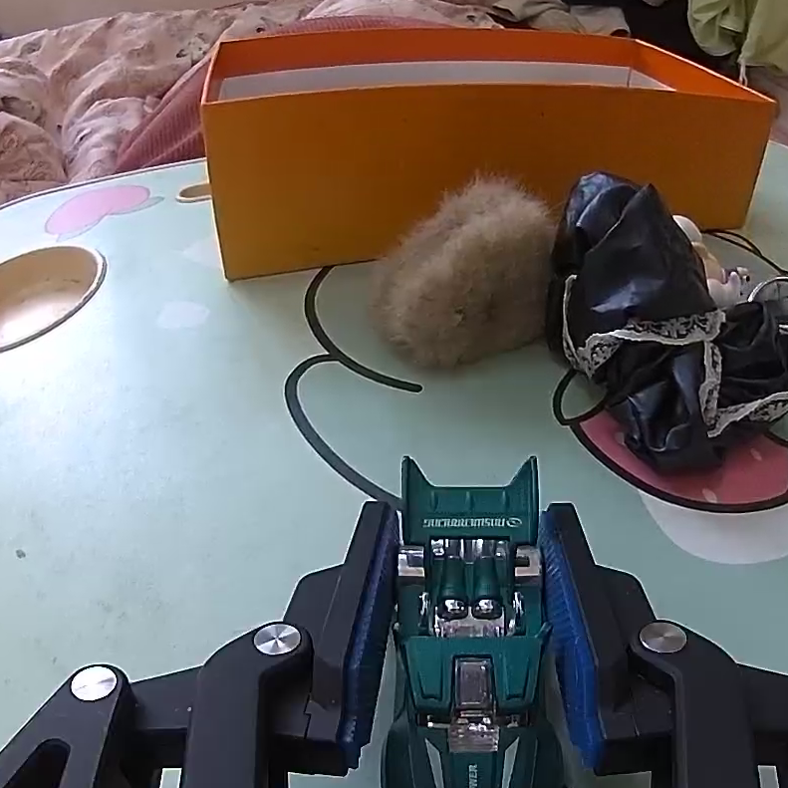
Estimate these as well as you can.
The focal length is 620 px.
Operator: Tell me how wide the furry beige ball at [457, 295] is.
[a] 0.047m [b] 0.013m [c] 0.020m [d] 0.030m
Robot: [a]
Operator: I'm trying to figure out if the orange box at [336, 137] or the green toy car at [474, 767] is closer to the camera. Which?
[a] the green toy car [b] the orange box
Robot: [a]
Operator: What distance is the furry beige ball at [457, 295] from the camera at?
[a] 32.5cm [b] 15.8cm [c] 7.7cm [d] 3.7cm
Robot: [b]
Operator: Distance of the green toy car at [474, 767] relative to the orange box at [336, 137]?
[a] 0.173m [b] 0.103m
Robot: [a]
